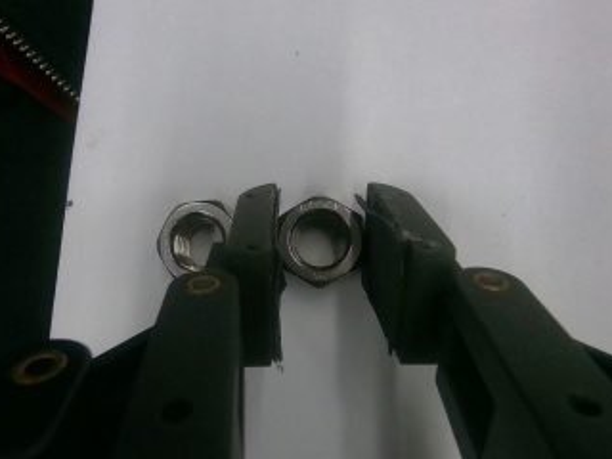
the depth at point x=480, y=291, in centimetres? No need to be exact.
7 centimetres
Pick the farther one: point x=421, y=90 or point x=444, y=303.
point x=421, y=90
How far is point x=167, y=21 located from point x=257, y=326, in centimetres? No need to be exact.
10 centimetres
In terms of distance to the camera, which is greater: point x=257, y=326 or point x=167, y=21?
point x=167, y=21
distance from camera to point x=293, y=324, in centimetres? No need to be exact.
11 centimetres
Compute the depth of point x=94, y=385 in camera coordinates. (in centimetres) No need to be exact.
6 centimetres
